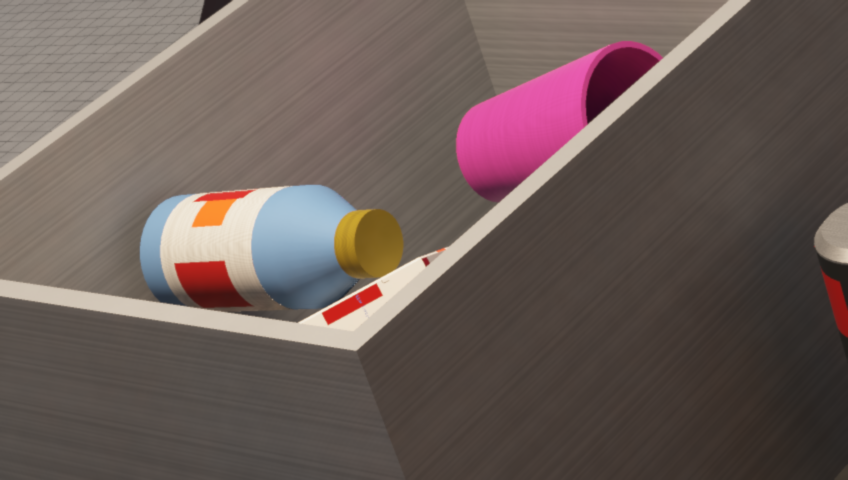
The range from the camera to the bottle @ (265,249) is 111 cm.
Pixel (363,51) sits 129 cm from the camera.
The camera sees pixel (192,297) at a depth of 116 cm.
